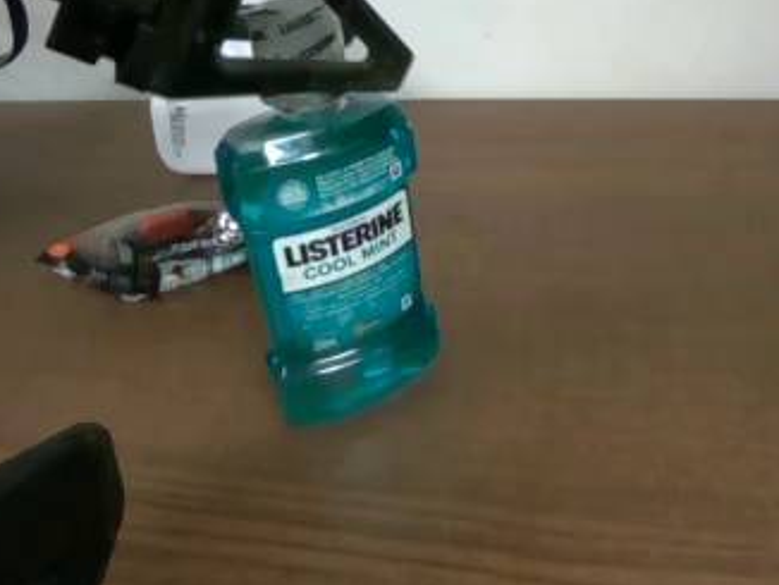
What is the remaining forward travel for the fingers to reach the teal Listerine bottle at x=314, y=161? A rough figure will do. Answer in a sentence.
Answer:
Looking down the gripper's axis, the fingertips are behind the teal Listerine bottle at x=314, y=161 by 0.19 m.
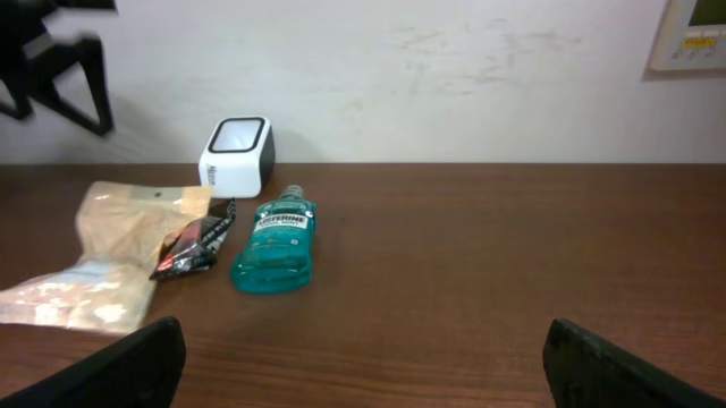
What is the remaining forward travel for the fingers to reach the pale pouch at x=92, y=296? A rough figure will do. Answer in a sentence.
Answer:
Looking down the gripper's axis, the fingertips are behind the pale pouch at x=92, y=296 by 0.16 m.
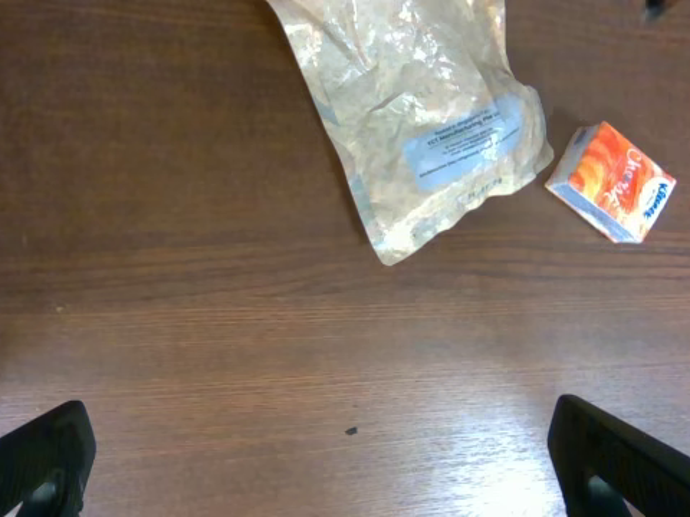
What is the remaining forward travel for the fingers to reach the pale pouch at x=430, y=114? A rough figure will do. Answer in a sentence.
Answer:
Looking down the gripper's axis, the fingertips are behind the pale pouch at x=430, y=114 by 0.22 m.
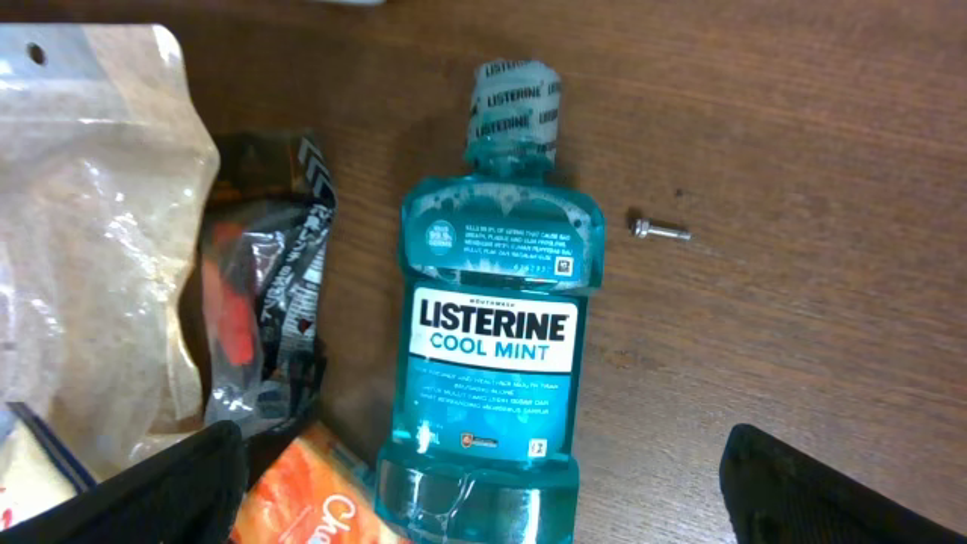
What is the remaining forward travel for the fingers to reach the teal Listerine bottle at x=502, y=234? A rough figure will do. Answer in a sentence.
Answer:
Looking down the gripper's axis, the fingertips are behind the teal Listerine bottle at x=502, y=234 by 0.08 m.
